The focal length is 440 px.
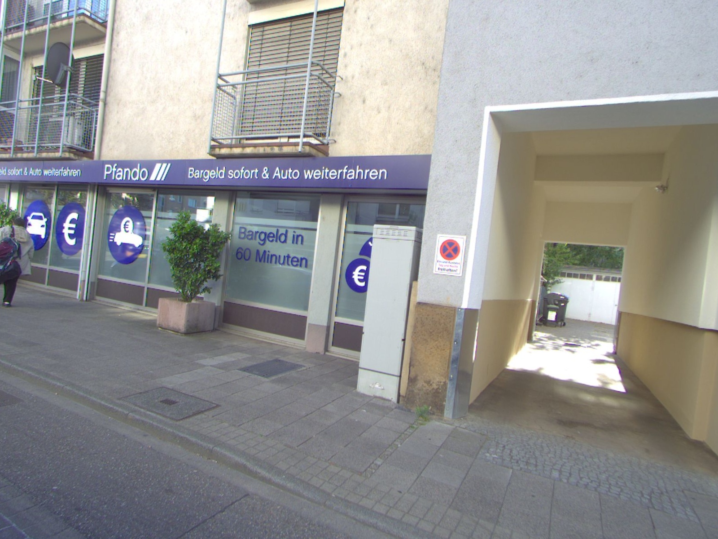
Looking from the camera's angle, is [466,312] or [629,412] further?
[629,412]

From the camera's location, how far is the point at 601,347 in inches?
596

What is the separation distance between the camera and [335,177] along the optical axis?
20.9ft

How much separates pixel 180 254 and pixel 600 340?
15.8 m

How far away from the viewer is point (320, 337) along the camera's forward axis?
270 inches

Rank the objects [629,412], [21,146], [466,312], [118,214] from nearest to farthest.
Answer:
[466,312] → [629,412] → [118,214] → [21,146]

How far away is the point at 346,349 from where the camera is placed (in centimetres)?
678

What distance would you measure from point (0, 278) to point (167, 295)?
2709mm

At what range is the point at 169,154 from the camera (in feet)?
27.9

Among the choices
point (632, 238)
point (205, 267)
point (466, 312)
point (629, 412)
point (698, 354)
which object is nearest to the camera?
point (466, 312)

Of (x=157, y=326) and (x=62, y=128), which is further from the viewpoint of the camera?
(x=62, y=128)

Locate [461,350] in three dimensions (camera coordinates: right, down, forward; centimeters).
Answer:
(104, 79, 457)

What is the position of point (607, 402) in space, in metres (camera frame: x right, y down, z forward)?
(3.55, 1.84, 6.52)

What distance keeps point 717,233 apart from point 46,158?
11.6 meters

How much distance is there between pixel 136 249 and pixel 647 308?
10.1 meters

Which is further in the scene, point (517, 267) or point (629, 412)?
point (517, 267)

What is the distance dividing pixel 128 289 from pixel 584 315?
25706mm

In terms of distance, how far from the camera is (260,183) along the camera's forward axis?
274 inches

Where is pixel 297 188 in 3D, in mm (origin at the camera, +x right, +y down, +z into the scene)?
(-943, -1175, 6682)

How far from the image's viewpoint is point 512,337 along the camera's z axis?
347 inches

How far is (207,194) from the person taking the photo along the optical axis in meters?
9.11

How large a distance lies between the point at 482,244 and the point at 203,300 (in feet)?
17.5

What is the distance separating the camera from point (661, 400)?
6.95 m
